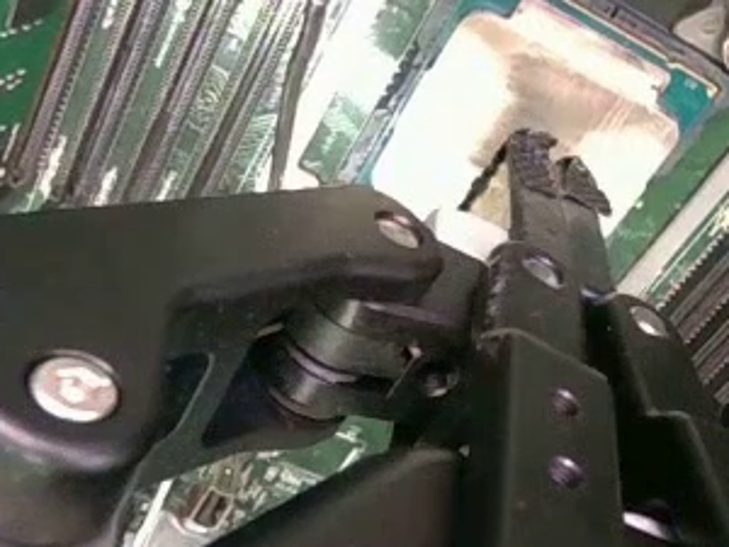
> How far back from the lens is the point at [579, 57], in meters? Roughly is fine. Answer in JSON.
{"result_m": 0.15}
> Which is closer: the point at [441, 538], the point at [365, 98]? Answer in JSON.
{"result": "point at [441, 538]"}
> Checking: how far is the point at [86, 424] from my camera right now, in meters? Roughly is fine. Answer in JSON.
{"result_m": 0.07}
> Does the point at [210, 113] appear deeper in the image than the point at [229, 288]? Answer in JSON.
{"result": true}
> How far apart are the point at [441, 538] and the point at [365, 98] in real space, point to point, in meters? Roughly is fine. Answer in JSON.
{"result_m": 0.11}
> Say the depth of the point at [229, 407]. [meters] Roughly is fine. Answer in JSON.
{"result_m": 0.11}
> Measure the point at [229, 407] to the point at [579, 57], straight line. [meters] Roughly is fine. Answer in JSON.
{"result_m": 0.08}
